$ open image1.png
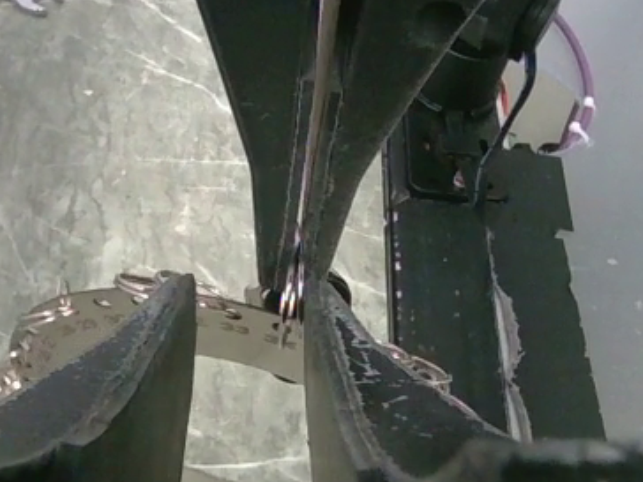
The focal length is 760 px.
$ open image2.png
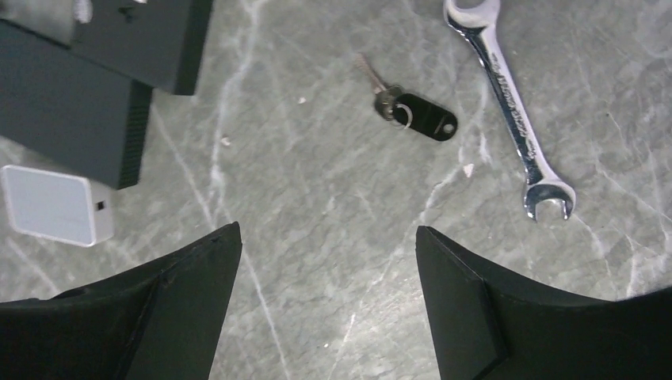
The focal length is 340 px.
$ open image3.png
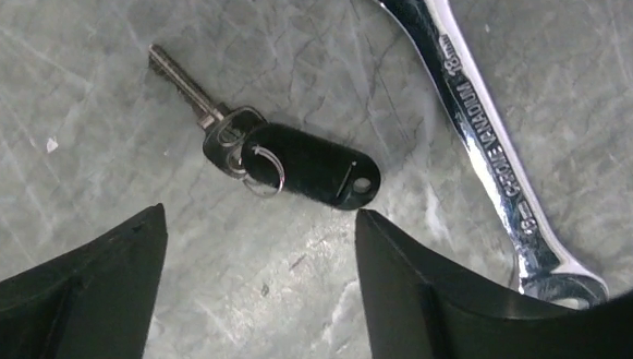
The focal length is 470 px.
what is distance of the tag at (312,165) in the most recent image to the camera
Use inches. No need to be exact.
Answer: 6 inches
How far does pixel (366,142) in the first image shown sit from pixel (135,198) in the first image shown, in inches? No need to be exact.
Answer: 15 inches
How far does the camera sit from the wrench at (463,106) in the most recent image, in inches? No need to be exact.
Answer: 6 inches
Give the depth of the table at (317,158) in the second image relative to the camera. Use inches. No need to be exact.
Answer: 11 inches
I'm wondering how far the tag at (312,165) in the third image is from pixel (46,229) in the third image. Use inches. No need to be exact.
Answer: 4 inches
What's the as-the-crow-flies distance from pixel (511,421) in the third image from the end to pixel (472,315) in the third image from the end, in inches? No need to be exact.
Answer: 3 inches
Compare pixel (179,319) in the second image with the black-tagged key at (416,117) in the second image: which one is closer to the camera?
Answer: Pixel (179,319) in the second image
